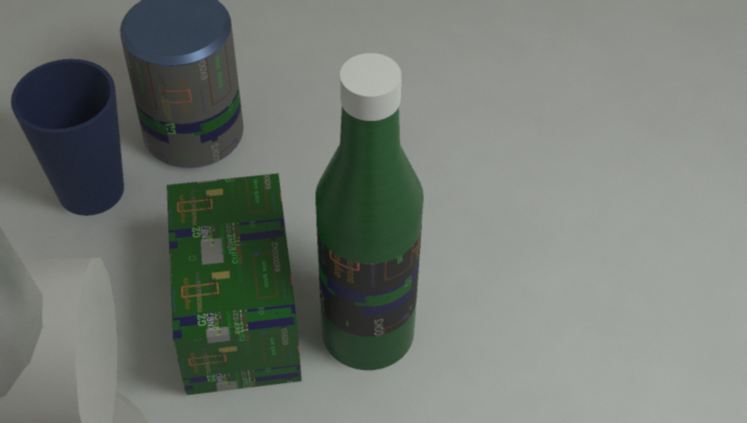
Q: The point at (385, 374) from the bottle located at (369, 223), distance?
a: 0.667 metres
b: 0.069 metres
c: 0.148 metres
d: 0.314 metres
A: c: 0.148 metres
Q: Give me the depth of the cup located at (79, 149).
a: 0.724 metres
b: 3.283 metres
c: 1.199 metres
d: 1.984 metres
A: a: 0.724 metres
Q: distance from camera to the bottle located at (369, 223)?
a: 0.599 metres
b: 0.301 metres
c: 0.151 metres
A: a: 0.599 metres
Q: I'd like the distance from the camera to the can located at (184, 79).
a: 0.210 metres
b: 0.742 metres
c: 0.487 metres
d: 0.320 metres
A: b: 0.742 metres
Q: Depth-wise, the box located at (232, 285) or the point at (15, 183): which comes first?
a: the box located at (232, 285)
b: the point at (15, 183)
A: a: the box located at (232, 285)
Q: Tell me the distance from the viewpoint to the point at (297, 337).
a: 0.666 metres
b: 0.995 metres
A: a: 0.666 metres
